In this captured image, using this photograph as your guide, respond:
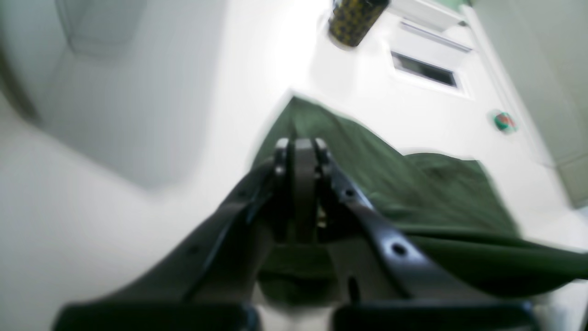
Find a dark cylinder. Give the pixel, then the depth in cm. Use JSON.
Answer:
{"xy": [354, 18], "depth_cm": 45.4}

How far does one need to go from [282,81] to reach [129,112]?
0.22m

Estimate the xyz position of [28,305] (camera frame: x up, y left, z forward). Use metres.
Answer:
(-0.126, 0.248, 0.222)

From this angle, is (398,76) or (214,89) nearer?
(214,89)

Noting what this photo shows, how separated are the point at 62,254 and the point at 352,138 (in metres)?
0.37

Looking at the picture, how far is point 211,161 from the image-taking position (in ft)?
1.05

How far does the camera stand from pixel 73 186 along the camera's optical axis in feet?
0.88

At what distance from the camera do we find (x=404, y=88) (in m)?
0.49

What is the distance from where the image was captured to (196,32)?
0.40 metres

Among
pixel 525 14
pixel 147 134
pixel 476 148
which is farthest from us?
pixel 525 14

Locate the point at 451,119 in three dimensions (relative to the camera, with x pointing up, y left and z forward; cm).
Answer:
(9.7, -30.4, 49.5)

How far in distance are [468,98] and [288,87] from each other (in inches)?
16.14

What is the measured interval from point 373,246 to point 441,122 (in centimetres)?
50.2

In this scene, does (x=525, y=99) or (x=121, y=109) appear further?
(x=525, y=99)

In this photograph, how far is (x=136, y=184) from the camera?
285 millimetres

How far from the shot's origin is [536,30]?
0.61 metres

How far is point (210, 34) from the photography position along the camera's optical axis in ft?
1.33

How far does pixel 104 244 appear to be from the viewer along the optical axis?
0.26 meters
